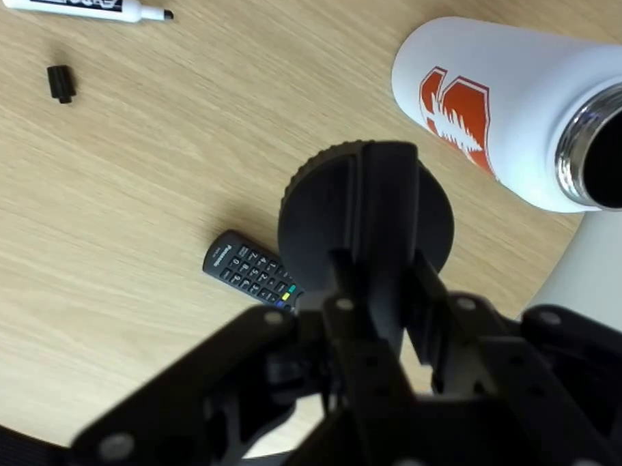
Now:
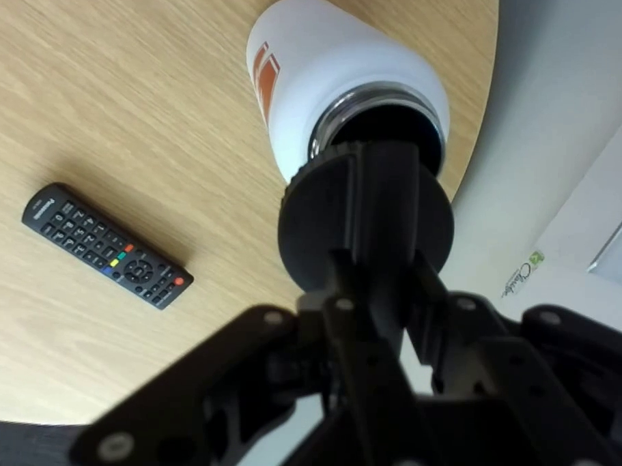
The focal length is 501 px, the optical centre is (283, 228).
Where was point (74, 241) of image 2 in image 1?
[249, 282]
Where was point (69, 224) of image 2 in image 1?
[245, 266]
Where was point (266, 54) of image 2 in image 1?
[448, 78]
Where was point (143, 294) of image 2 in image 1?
hidden
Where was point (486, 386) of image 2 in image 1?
on the gripper
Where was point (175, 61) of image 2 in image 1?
[326, 100]
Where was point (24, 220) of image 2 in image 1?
[204, 269]
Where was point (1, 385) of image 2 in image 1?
hidden
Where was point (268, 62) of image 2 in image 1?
[458, 84]
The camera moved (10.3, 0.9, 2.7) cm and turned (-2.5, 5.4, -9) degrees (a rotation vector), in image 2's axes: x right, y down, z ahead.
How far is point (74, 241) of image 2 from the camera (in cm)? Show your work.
In image 1: (249, 282)
Lens distortion: small
Corrected for the turn = (249, 282) rotated by (2.5, -5.4, 9) degrees = (195, 251)
Parallax in x = 195 − 74 = 121 px
Pixels from centre = 195 − 283 = -88 px
Depth = (focal length × move right − pixels from centre × move ahead) ÷ parallax = (501 × 10.3 − (-88) × 2.7) ÷ 121 = (5160.3 − (-237.6)) ÷ 121 = 5397.9 ÷ 121 = 44.6 cm
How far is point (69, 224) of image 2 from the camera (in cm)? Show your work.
In image 1: (245, 266)
Lens distortion: small
Corrected for the turn = (245, 266) rotated by (2.5, -5.4, 9) degrees = (194, 234)
Parallax in x = 194 − 69 = 125 px
Pixels from centre = 194 − 283 = -89 px
Depth = (focal length × move right − pixels from centre × move ahead) ÷ parallax = (501 × 10.3 − (-89) × 2.7) ÷ 125 = (5160.3 − (-240.3)) ÷ 125 = 5400.6 ÷ 125 = 43.2 cm
